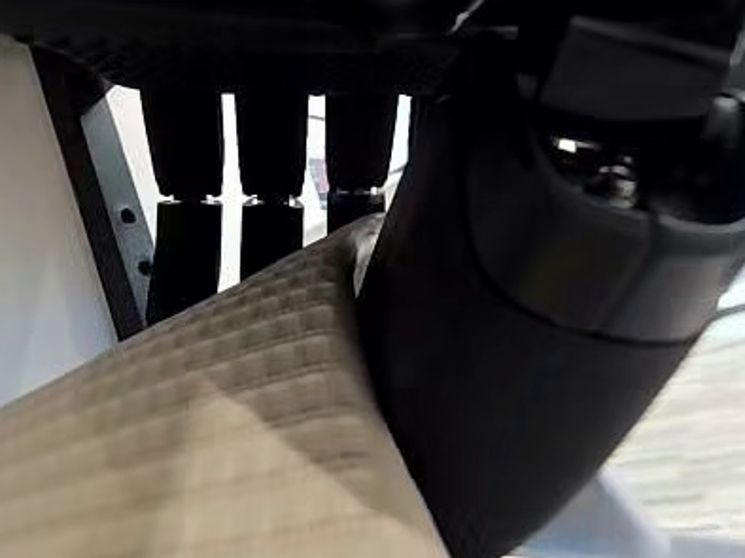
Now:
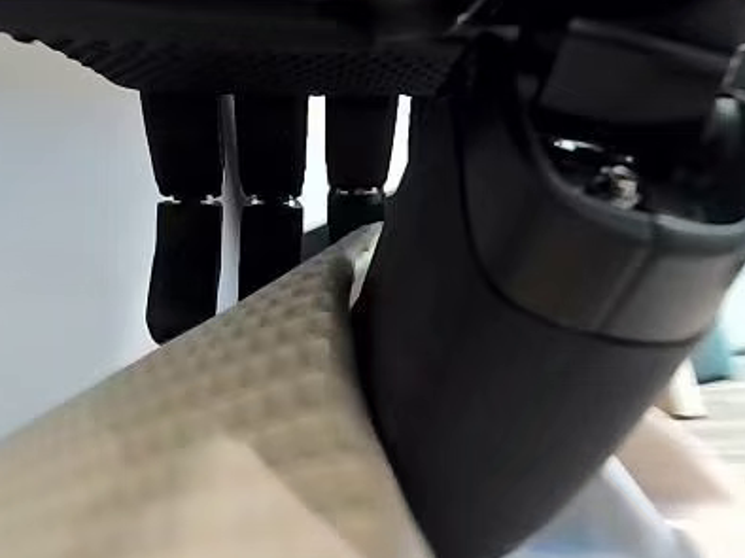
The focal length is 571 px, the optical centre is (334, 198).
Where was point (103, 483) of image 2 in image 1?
moved
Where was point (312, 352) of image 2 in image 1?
moved
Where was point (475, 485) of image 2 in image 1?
on the gripper
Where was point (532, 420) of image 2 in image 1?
on the gripper
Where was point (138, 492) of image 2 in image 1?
moved
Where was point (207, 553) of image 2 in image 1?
moved
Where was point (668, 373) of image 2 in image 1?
on the gripper
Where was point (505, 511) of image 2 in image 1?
on the gripper
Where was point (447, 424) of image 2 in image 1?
on the gripper
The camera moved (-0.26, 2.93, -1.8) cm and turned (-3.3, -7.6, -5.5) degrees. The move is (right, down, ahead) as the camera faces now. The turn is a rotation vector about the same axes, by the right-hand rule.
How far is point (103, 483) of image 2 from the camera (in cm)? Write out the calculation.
Match in image 1: it moved, so can't triangulate
Estimated depth ≈ 7.9 cm
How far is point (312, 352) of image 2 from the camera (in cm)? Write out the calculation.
Match in image 1: it moved, so can't triangulate
Estimated depth ≈ 7.8 cm
